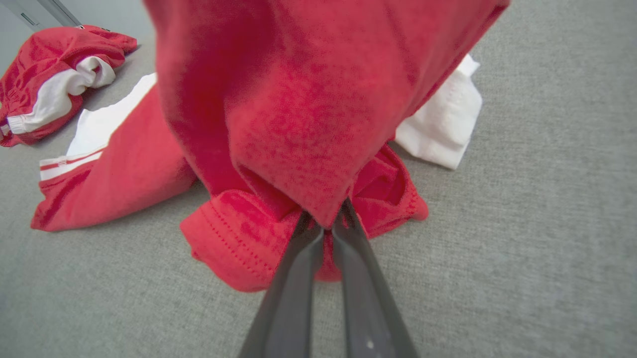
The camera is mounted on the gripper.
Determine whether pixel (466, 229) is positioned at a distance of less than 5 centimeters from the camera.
No

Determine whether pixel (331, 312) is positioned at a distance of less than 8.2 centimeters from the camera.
No

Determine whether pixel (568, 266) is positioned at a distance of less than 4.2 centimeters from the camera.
No

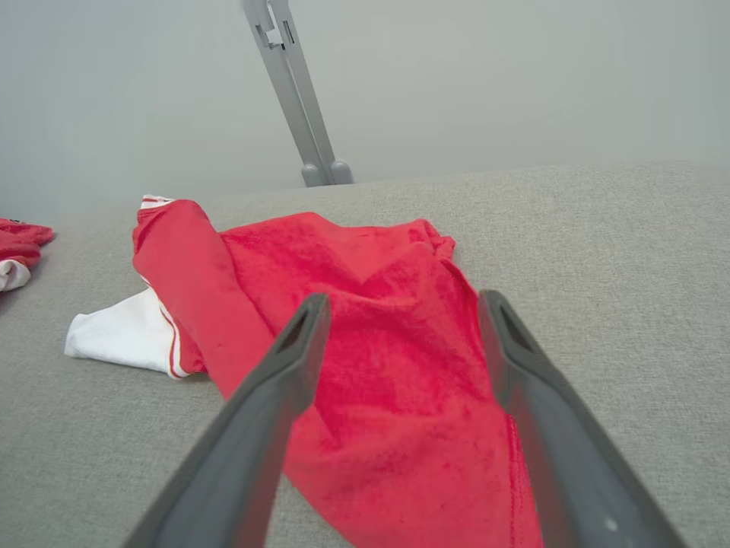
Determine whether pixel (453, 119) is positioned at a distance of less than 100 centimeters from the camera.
Yes

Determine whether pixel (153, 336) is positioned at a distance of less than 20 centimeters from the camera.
No

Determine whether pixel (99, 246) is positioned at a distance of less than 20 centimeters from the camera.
No

